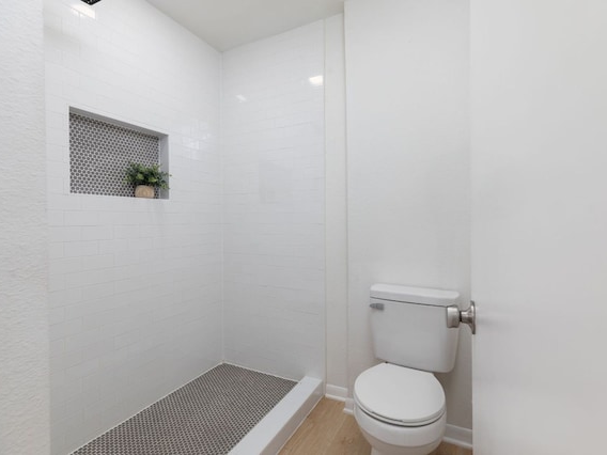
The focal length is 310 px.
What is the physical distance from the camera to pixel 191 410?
1.86m

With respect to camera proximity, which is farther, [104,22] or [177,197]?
[177,197]

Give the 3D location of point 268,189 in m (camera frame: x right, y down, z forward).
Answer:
(-0.25, -0.28, 2.26)

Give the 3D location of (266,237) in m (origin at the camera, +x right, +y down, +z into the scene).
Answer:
(-0.27, 0.08, 2.28)

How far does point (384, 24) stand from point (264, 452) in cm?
237

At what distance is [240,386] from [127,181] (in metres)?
1.53

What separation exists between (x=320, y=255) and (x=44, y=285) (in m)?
1.53

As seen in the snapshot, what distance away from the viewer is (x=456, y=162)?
1626 mm

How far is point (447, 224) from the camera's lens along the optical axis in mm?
1643

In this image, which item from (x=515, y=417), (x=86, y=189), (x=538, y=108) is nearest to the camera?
(x=538, y=108)

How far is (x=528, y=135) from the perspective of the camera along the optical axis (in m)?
0.27

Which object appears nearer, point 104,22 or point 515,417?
point 515,417

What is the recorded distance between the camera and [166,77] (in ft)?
6.62

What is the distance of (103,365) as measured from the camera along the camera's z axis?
1.68 m

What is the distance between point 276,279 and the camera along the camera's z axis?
2.24 metres

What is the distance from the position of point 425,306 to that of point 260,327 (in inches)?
49.5

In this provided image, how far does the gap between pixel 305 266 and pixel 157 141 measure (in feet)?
4.26

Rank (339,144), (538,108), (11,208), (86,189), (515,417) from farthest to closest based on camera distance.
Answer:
(339,144), (86,189), (11,208), (515,417), (538,108)

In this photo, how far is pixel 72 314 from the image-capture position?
1.55 m

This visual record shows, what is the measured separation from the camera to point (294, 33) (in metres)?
2.13

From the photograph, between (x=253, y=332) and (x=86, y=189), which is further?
(x=253, y=332)

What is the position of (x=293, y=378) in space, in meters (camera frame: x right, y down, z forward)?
(-0.07, 1.06, 2.17)

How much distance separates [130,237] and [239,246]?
0.78 metres
